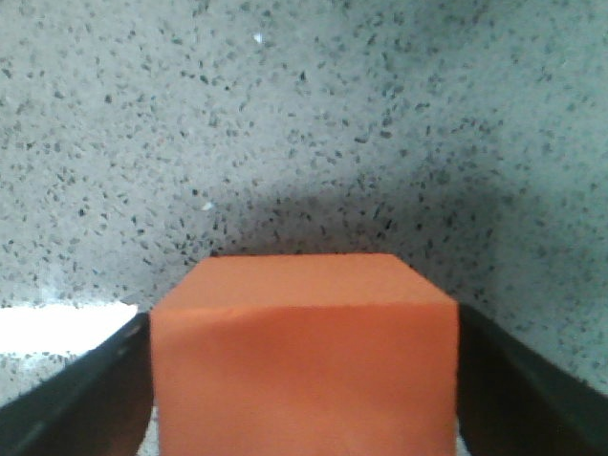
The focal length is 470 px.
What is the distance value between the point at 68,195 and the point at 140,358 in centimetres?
6.9

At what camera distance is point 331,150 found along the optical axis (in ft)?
0.490

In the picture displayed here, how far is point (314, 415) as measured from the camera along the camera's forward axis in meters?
0.093

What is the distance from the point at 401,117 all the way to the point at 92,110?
97 mm

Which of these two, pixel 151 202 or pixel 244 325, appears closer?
pixel 244 325

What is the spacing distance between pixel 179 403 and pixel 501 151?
12.1 centimetres

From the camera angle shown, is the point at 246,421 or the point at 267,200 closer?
the point at 246,421

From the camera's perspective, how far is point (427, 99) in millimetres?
150

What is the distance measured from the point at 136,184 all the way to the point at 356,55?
80 millimetres

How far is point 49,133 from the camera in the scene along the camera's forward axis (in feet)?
0.475

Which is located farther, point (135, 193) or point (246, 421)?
point (135, 193)

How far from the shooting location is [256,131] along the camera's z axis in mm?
148

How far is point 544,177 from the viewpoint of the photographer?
0.504ft

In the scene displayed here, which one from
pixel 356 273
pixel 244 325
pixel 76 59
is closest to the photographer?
pixel 244 325

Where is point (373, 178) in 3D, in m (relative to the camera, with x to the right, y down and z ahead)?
(0.022, -0.016, 0.151)

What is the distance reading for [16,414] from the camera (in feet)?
0.239

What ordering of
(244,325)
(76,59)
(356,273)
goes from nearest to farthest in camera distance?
(244,325)
(356,273)
(76,59)

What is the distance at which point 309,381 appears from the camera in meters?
0.093

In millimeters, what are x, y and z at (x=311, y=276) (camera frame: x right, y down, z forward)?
(2, 12, 118)

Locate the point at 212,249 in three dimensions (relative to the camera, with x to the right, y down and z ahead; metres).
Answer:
(-0.029, 0.007, 0.150)

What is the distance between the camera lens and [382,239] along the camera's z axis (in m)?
0.153

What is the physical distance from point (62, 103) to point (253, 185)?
0.208 feet

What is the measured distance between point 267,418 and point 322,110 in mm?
94
